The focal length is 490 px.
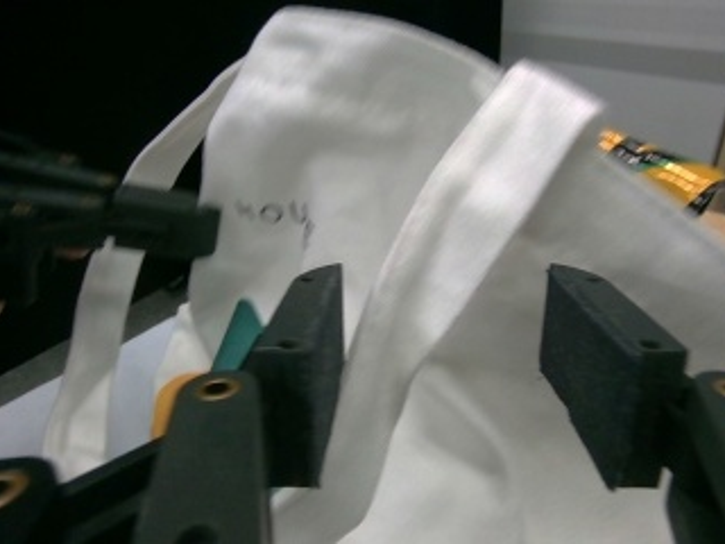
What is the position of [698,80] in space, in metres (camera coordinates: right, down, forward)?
(0.855, -0.488, 1.178)

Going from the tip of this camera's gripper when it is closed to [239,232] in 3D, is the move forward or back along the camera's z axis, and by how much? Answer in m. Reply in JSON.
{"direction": "forward", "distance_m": 0.112}

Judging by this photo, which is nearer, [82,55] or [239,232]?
[239,232]

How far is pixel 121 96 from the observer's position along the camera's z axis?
1087 mm

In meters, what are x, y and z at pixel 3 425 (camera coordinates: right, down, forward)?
(-0.249, 0.107, 0.361)

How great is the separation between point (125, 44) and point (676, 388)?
1.231 metres

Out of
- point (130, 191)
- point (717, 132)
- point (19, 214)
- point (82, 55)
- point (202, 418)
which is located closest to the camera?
point (202, 418)

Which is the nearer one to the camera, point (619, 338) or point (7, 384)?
point (619, 338)

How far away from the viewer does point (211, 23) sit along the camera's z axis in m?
1.145

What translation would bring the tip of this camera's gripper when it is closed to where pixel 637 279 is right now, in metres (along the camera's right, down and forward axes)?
(0.064, -0.006, 0.028)

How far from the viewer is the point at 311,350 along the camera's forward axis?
0.075 metres

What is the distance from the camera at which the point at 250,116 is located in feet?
0.655

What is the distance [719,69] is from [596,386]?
144.4 centimetres

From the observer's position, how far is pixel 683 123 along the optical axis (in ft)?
4.108

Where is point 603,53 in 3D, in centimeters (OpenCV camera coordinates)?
(67.3, -61.0, 131.5)

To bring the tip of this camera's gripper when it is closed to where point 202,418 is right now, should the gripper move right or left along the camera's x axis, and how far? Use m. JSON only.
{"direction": "left", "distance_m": 0.038}

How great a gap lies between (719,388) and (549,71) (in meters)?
1.611

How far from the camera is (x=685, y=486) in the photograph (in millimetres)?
63

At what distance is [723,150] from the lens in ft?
3.993

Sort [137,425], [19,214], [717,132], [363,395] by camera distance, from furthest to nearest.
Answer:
[717,132], [137,425], [19,214], [363,395]

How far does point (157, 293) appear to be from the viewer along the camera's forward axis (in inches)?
60.09

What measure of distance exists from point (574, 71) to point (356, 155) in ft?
4.816

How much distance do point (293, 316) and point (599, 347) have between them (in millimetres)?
51

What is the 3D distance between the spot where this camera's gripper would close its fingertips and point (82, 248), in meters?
0.158

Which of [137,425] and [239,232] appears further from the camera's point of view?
[137,425]

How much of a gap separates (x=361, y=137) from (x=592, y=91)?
1460 mm

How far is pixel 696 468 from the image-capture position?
6.0cm
